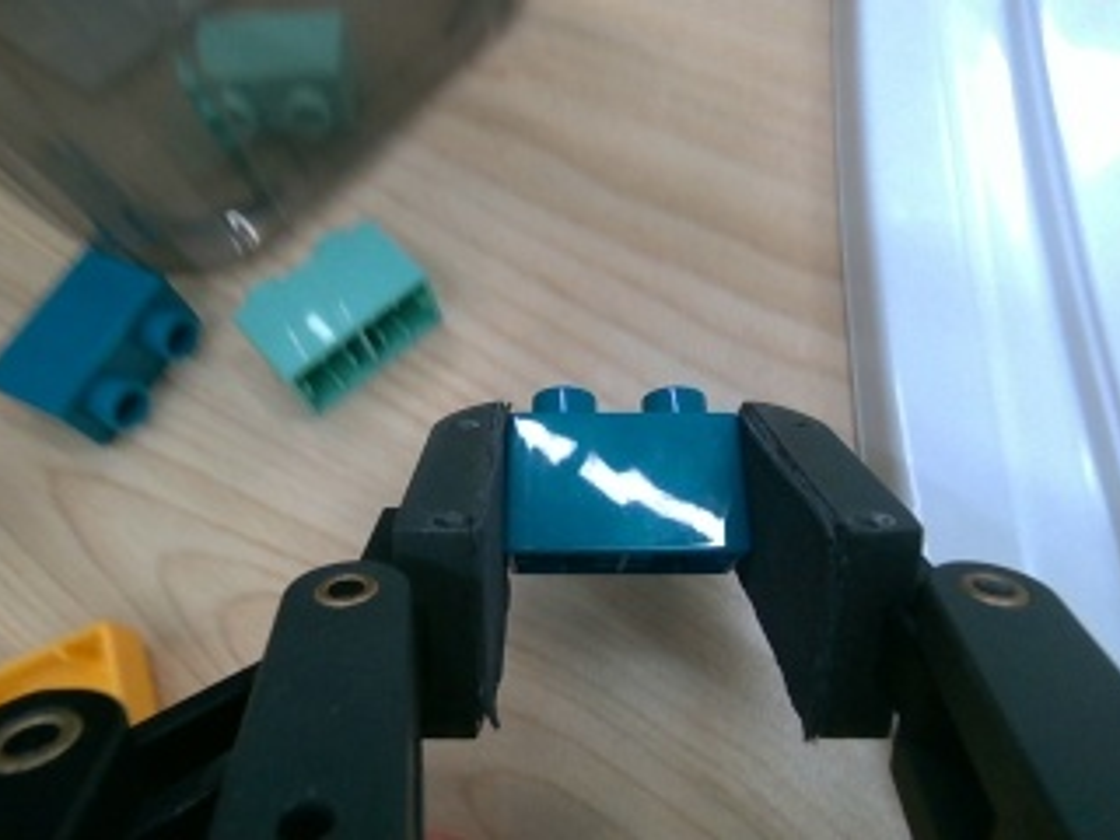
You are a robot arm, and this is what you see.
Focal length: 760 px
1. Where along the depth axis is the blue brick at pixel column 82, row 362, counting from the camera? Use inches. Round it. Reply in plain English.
The camera sees the blue brick at pixel column 82, row 362 at a depth of 5 inches.
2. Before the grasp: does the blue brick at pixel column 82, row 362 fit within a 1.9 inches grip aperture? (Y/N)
Y
